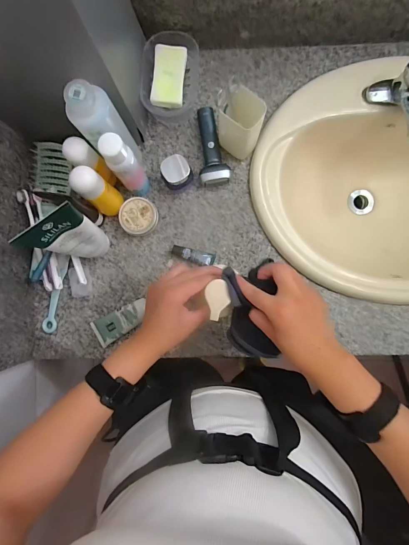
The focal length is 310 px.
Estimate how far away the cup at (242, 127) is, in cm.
54.4
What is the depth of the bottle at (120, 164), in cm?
53.2
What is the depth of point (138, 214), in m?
0.57
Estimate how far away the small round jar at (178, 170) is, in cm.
57.5
